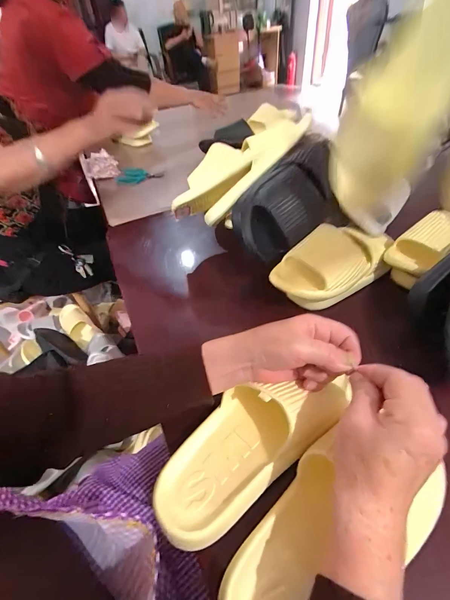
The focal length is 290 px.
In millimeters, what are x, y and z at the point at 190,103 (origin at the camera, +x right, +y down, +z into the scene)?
(-138, -789, 1166)

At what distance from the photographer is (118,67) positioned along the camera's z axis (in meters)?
0.862

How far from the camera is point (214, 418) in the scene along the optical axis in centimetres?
33.5

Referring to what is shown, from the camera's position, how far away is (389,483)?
196 mm

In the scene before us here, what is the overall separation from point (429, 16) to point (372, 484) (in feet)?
1.353

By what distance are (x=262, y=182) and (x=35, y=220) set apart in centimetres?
80.9

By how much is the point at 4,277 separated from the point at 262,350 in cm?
104.0

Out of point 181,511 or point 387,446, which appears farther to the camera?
point 181,511

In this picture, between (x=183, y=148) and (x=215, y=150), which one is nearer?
(x=215, y=150)

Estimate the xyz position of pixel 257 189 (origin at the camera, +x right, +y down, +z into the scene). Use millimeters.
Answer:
(52, -175, 463)

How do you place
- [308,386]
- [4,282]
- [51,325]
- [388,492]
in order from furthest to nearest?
[51,325] > [4,282] > [308,386] > [388,492]

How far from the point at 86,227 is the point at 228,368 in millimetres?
910

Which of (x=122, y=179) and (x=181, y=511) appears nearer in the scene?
(x=181, y=511)

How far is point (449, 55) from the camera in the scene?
30.2 centimetres

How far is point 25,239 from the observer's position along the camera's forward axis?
944 mm

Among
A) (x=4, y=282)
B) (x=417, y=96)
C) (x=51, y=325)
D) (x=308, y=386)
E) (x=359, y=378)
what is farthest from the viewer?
(x=51, y=325)

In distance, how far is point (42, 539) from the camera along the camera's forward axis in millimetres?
249

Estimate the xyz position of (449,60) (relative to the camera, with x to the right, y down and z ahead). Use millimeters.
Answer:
(235, -251, 304)

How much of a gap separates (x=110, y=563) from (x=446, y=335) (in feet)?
1.335

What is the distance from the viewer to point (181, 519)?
0.269 m

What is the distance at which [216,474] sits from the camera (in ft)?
0.976

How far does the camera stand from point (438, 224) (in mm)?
488

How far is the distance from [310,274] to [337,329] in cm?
17.2
